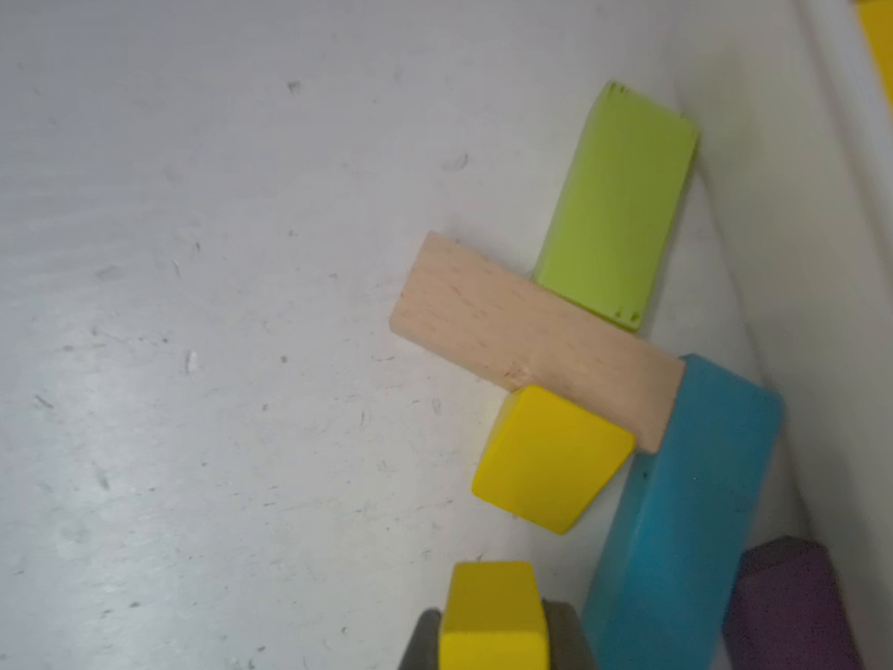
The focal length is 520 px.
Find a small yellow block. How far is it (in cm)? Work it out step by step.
Location: (552, 456)
Edges: (522, 517), (578, 406)
Apparent span = sqrt((578 - 522)^2 + (517 - 406)^2) = 124 px
Physical span ≈ 3.0 cm
Distance from the camera = focal length * physical span / apparent span = 520 * 3.0 / 124 = 12.6 cm
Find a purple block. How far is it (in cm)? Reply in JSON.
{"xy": [789, 640], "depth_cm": 12.5}
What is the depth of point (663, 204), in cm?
13.8
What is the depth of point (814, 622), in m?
0.126
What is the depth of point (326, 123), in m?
0.145
